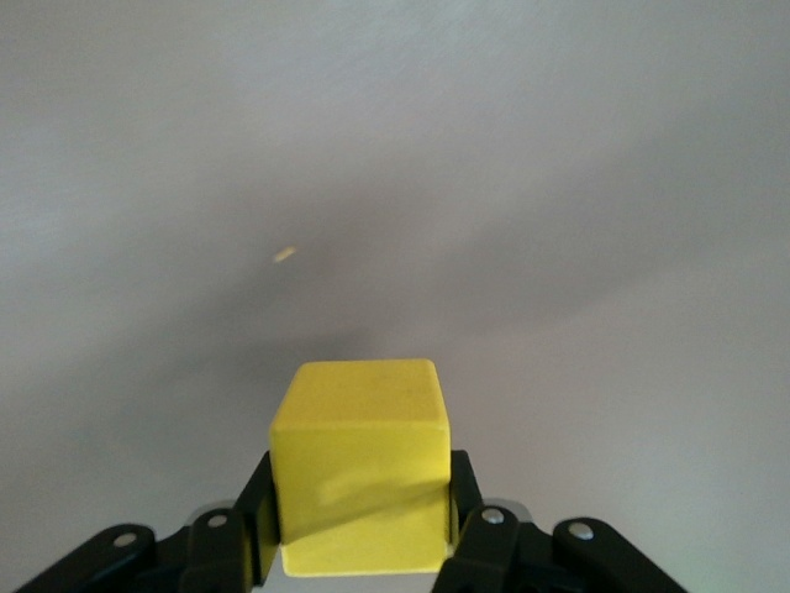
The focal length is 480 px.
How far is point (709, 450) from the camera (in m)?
0.325
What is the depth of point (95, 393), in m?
0.272
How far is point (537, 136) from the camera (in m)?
0.237
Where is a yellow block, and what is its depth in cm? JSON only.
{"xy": [361, 426], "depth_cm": 13.0}
